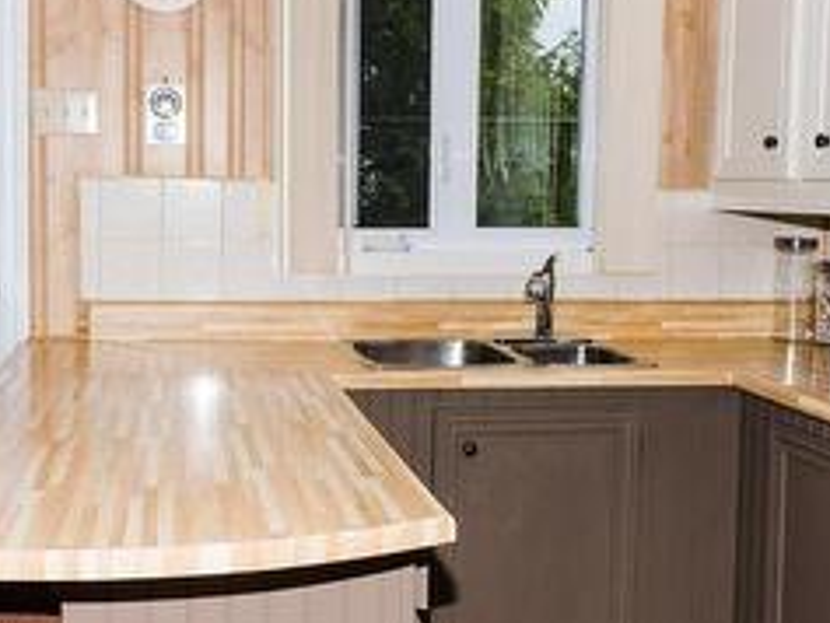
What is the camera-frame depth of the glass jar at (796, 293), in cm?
372.9
